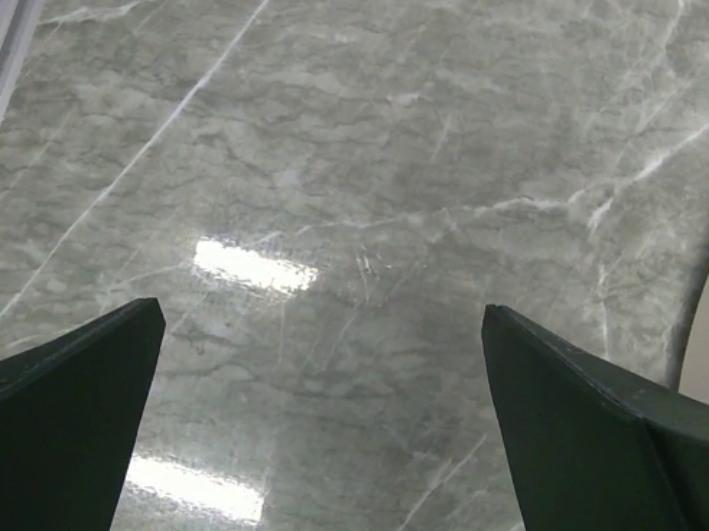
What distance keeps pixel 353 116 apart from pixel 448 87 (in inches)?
2.17

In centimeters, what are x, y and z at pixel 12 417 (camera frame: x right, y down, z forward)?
(-5.1, 2.3, 8.3)

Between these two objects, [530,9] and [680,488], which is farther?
[530,9]

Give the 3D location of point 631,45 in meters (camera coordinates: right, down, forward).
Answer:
(0.157, -0.125, 0.316)

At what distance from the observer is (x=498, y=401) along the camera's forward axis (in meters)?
0.137

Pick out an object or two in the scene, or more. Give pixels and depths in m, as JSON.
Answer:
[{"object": "desk", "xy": [256, 266], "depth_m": 0.296}]

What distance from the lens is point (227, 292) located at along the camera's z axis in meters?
0.294

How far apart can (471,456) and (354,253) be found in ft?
0.401

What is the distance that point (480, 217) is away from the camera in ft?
1.000

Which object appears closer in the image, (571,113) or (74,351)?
(74,351)

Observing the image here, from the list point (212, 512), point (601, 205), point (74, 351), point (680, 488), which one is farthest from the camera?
point (601, 205)

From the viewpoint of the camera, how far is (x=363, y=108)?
0.997 ft

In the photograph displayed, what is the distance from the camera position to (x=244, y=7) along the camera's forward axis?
0.993 ft

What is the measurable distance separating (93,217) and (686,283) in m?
0.321

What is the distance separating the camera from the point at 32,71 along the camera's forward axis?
29.4cm

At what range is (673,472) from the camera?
0.217ft

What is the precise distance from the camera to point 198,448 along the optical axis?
289mm

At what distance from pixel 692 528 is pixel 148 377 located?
118 millimetres
